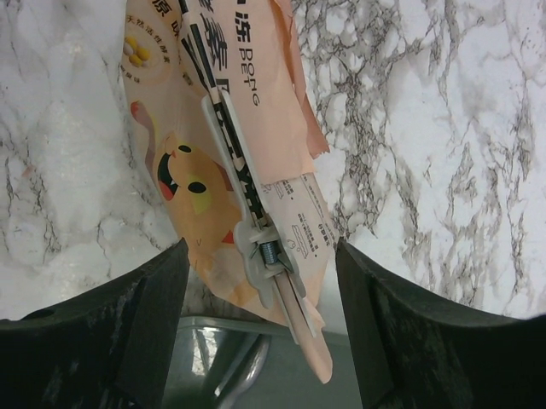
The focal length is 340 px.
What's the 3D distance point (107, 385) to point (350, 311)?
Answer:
0.081 m
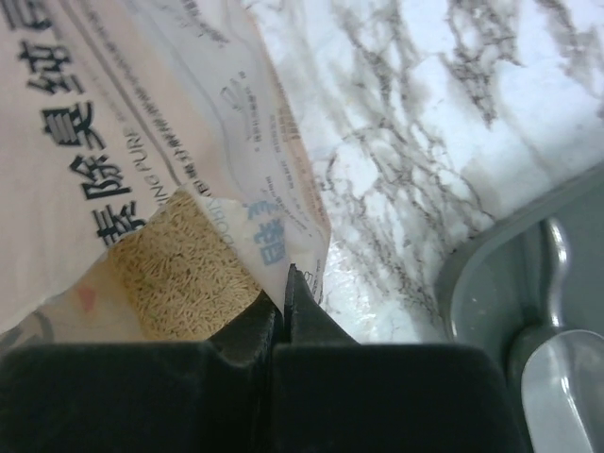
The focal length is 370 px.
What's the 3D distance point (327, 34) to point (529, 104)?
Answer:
0.179 m
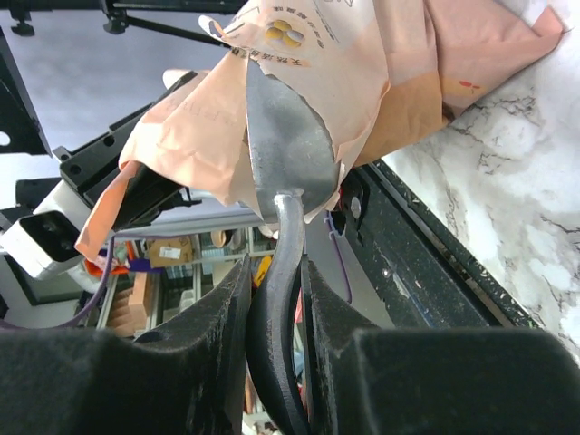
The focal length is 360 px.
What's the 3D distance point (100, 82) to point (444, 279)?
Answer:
0.670 m
